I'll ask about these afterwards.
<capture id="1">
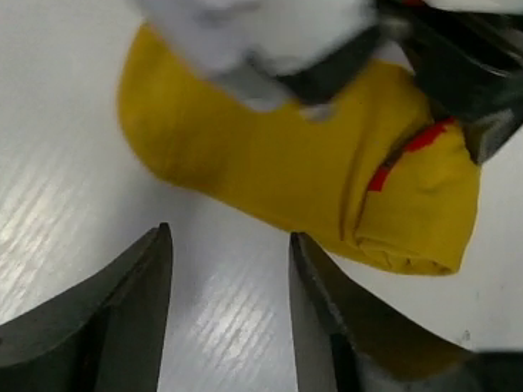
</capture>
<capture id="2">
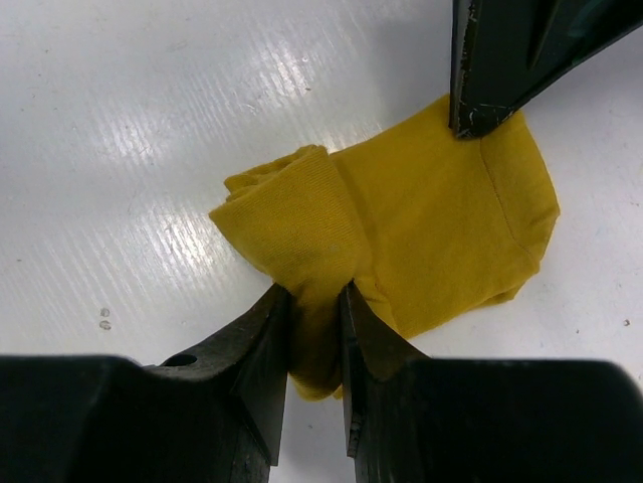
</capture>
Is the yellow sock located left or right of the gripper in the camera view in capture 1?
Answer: right
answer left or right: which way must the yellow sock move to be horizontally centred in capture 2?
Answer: left
